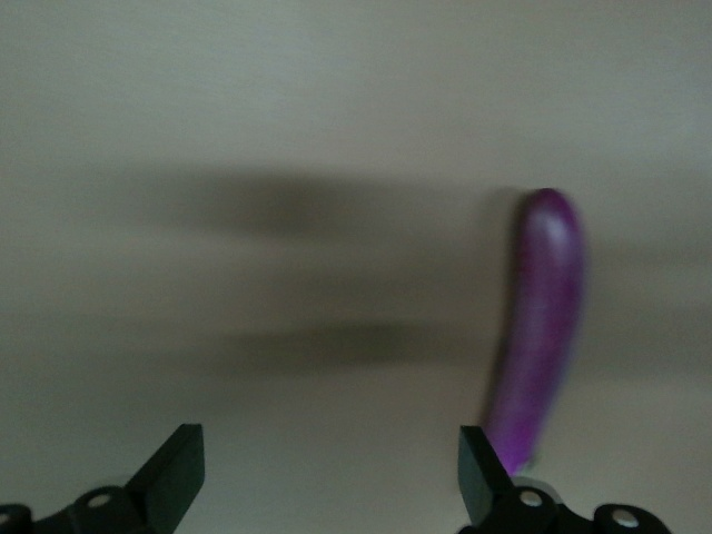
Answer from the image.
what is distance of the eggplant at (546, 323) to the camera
26.1 centimeters
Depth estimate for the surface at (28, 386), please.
23.8 centimeters
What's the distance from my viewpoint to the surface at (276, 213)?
23.3 centimeters
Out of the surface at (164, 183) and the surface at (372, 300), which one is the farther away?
the surface at (372, 300)
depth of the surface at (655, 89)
25.2 centimeters
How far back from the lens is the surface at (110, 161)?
20.9 centimeters
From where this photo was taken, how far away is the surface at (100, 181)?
21.1 centimeters
